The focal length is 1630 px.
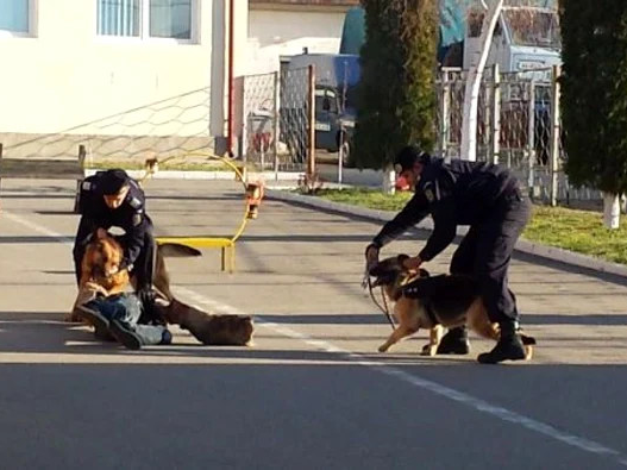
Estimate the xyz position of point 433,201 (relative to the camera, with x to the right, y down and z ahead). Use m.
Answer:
(0.81, -0.23, 10.99)

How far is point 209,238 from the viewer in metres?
17.7

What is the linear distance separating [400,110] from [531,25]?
21441mm

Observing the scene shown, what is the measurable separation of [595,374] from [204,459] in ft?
12.4

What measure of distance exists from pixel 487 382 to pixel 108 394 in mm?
2467

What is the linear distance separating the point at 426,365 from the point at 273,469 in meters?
3.45

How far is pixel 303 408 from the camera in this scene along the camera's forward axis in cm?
951

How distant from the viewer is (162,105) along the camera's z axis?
1388 inches

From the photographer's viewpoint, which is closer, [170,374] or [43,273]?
[170,374]

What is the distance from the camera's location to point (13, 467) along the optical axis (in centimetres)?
790

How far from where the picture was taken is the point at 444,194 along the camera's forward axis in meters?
11.0

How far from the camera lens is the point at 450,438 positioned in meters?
8.73

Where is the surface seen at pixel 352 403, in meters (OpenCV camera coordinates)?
(0.23, 1.00, 9.67)

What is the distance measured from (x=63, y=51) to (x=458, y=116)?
10311mm

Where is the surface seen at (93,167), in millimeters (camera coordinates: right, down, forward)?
(-4403, -1357, 32546)

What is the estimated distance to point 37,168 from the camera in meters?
22.7

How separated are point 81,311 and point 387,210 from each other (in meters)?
11.5

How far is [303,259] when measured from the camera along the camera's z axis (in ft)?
58.7

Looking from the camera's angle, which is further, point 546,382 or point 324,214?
point 324,214

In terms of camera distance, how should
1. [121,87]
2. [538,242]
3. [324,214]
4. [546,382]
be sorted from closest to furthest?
[546,382] < [538,242] < [324,214] < [121,87]

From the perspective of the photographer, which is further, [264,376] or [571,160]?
[571,160]

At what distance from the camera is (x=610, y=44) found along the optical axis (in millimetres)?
19816

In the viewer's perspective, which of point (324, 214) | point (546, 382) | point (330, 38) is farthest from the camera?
point (330, 38)
